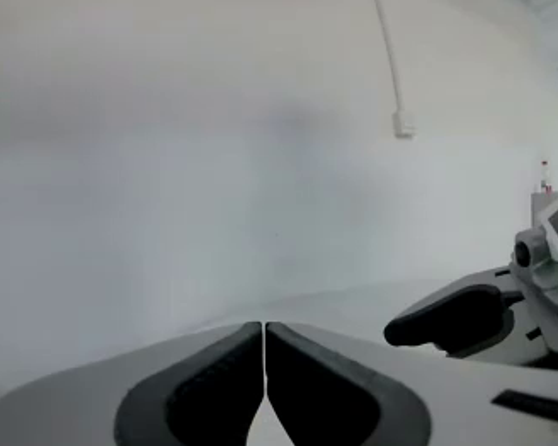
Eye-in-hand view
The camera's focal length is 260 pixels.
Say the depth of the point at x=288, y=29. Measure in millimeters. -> 733mm
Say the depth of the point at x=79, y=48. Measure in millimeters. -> 603mm
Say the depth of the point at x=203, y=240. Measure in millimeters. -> 707mm
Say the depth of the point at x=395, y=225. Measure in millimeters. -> 819mm
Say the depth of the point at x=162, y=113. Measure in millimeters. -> 673mm
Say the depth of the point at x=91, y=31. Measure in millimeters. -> 607mm
